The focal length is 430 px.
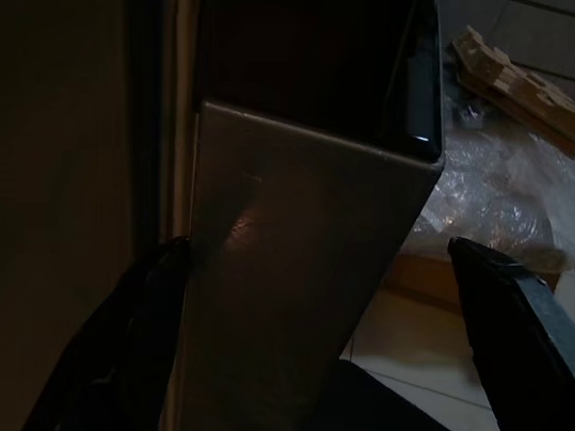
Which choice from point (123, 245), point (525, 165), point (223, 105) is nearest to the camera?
point (223, 105)

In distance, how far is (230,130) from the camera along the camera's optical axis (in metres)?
0.081

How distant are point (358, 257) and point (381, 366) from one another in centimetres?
94.5

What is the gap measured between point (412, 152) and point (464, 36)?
974mm

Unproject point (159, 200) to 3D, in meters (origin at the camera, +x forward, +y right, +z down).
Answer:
(0.108, -0.032, -0.004)

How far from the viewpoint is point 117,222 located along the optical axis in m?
0.110

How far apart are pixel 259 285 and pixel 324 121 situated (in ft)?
0.150

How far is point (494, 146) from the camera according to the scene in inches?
33.99

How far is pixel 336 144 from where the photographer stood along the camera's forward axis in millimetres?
83

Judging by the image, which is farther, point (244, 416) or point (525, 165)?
point (525, 165)

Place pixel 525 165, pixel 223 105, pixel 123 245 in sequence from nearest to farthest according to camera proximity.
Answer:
pixel 223 105
pixel 123 245
pixel 525 165

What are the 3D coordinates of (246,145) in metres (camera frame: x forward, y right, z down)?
(0.083, -0.008, -0.014)

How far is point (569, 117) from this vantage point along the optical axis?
0.866 meters

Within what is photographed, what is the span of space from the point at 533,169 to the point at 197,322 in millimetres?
927

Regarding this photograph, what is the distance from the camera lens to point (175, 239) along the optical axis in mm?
105

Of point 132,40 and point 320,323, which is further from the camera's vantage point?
point 320,323

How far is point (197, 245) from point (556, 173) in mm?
997

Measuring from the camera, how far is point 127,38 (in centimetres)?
8.7

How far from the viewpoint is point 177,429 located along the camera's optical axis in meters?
0.165

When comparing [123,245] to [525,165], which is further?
[525,165]

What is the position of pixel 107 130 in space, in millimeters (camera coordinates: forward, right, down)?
(93, -40, -19)

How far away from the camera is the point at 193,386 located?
0.460ft

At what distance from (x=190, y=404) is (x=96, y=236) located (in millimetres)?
72
